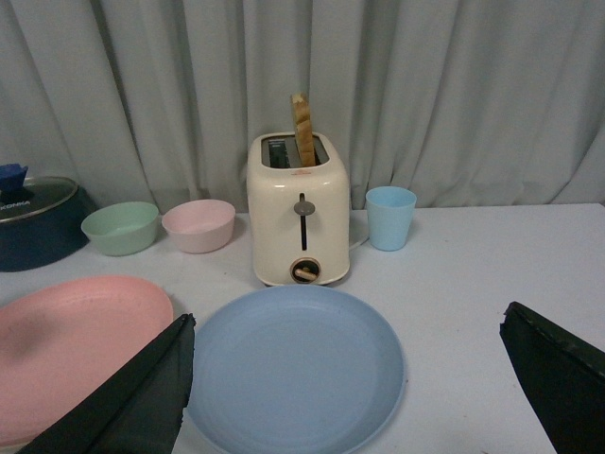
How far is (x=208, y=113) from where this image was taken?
583 mm

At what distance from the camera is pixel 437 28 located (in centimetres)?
52.1

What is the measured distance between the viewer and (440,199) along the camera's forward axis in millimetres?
697

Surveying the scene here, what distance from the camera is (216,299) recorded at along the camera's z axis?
0.510 metres

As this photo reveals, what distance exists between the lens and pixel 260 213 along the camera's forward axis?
1.507 feet

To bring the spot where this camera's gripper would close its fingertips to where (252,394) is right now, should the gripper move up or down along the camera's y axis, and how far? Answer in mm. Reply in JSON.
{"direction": "down", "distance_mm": 141}

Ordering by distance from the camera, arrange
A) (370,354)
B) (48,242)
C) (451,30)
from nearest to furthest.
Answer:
(370,354), (451,30), (48,242)

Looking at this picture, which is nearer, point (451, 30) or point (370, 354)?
point (370, 354)

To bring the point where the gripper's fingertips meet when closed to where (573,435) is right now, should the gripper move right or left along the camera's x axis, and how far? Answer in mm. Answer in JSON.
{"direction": "right", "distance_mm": 48}

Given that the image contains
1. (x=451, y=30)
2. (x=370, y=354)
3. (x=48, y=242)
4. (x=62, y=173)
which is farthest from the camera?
(x=62, y=173)

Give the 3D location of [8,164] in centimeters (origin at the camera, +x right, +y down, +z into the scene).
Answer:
(-50.2, -11.5, 63.7)

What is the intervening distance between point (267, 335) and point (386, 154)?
361mm

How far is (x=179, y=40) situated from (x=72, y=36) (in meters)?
0.143

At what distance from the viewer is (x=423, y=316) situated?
1.548 ft

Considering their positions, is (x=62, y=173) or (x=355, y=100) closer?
(x=355, y=100)

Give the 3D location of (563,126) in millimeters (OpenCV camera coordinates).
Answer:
(431, -174, 616)

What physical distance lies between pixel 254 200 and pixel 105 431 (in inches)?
15.91

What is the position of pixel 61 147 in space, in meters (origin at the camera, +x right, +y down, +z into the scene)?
(-0.402, -0.141, 0.622)

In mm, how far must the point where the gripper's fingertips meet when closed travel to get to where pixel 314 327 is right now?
364

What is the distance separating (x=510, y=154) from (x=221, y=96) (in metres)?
0.489

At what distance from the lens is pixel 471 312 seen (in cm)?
47.6

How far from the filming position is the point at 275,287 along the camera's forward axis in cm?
48.5

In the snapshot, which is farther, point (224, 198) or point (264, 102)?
point (224, 198)

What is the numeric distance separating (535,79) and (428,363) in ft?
1.527

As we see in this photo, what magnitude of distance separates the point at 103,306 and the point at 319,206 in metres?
0.313

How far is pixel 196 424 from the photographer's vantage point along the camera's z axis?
0.334 meters

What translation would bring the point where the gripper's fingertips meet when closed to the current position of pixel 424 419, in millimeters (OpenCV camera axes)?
(108, 155, 254)
